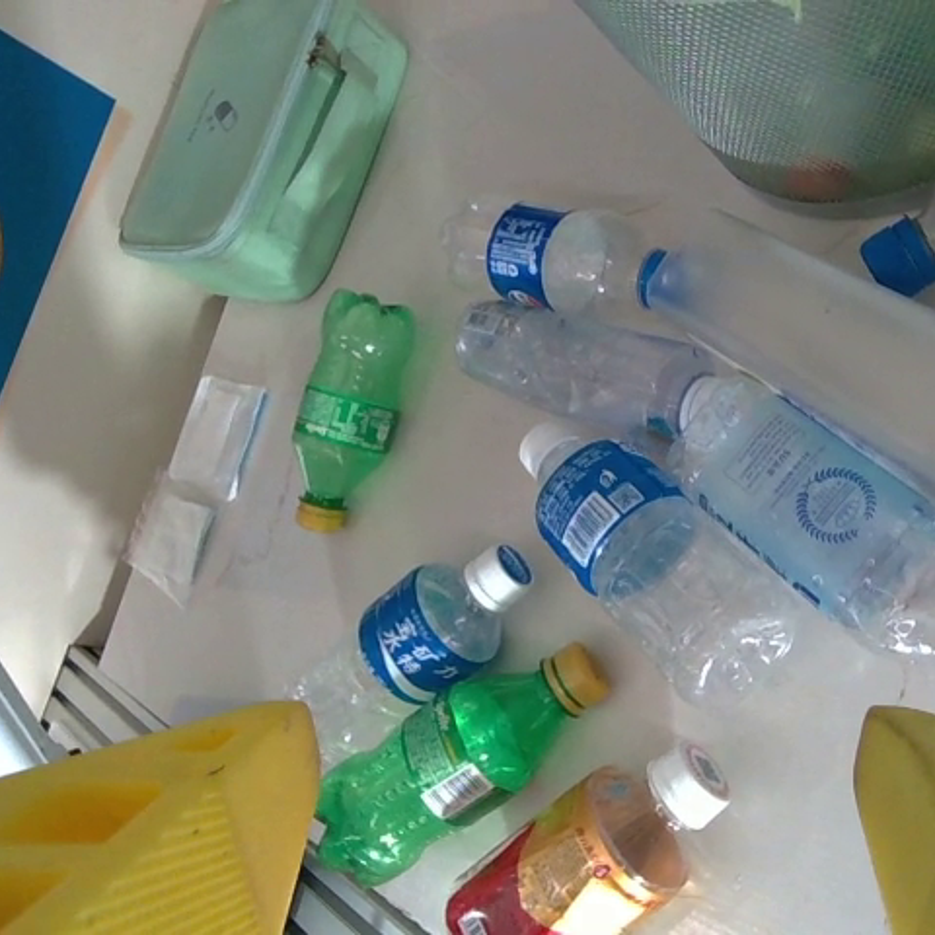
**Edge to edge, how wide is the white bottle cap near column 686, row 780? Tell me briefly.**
Around 1.1 inches, I'd say.

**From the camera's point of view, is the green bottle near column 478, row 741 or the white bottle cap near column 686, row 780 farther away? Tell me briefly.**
The green bottle is farther.

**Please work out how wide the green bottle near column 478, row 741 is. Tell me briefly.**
That'd be about 2.3 inches.

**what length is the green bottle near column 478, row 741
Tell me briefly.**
close to 6.4 inches

